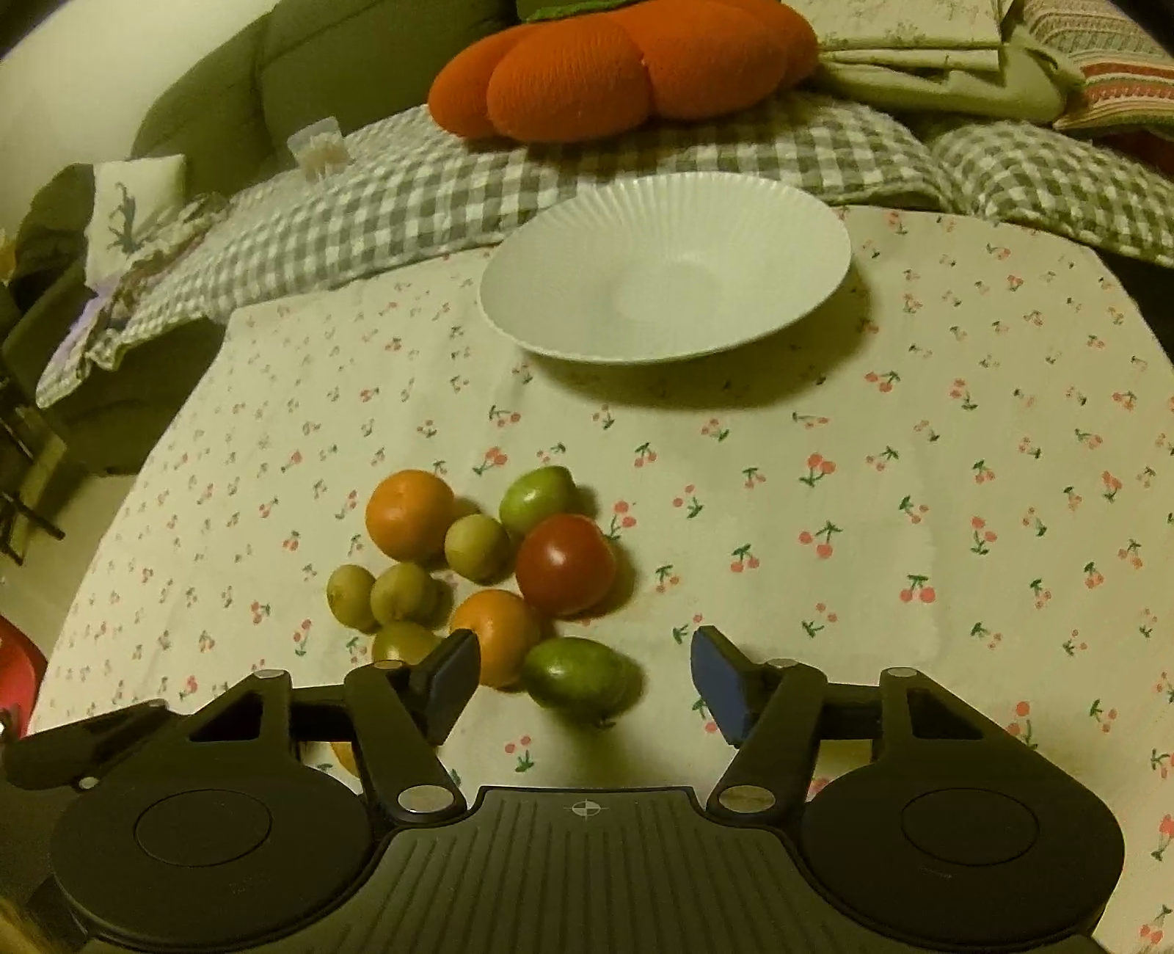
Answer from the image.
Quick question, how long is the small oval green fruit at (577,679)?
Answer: ~4 centimetres
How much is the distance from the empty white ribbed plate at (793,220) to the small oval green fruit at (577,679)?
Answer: ~28 centimetres
